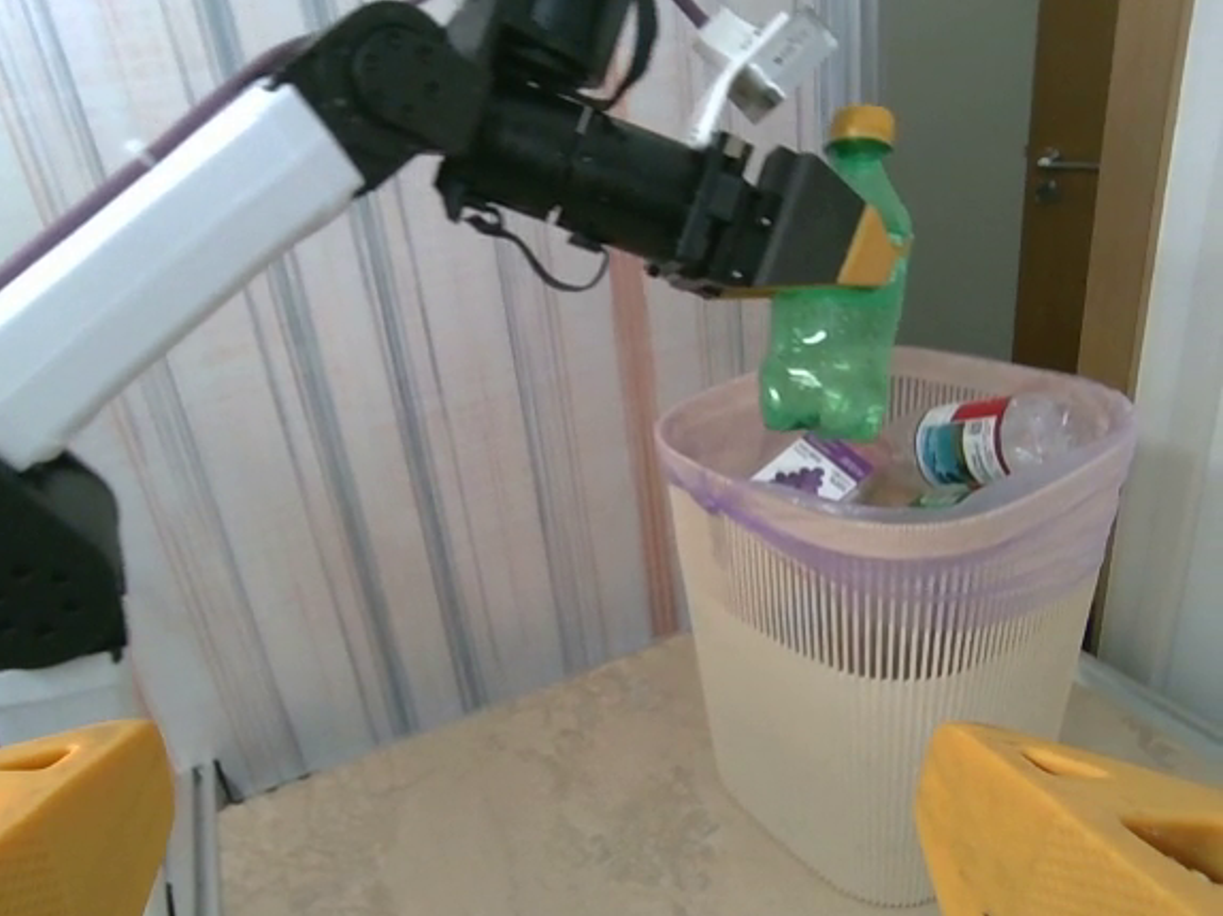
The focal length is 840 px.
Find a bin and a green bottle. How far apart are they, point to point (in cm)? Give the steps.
Bin: pixel (855, 633), depth ~ 43.6 cm
Green bottle: pixel (827, 363), depth ~ 39.3 cm
Gap in the image plane ~ 13.9 cm
Depth gap = 43.6 - 39.3 = 4.3 cm
Distance = sqrt(gap in the image plane**2 + depth gap**2) = sqrt(13.9**2 + 4.3**2) = 14.5 cm
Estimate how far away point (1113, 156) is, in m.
0.657
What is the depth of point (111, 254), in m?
0.312
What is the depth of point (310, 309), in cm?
68.5
